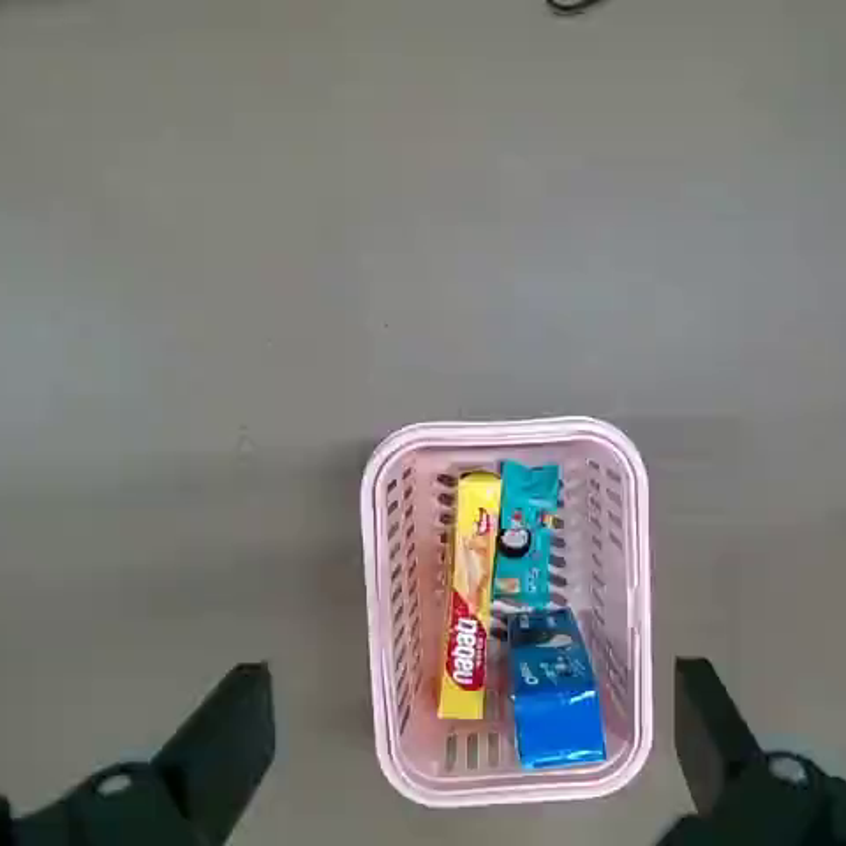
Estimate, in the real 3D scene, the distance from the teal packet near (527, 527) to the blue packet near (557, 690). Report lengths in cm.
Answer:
15.7
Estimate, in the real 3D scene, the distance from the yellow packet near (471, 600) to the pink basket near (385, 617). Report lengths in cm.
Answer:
7.5
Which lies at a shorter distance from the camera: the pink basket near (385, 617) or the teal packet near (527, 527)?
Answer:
pink basket
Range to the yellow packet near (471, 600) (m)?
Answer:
0.532
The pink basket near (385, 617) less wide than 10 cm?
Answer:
No
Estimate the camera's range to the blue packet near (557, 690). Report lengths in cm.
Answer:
46.7
